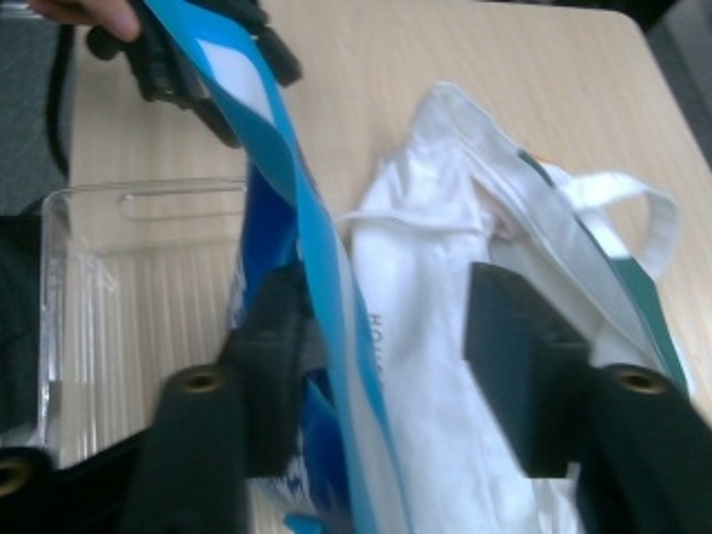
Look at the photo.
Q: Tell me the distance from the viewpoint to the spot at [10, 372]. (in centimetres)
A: 30.3 cm
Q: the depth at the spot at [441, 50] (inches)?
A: 18.9 in
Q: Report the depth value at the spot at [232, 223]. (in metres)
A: 0.363 m
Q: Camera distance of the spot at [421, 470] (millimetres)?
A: 269 mm
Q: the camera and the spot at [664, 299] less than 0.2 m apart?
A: no
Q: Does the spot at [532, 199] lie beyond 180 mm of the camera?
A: yes
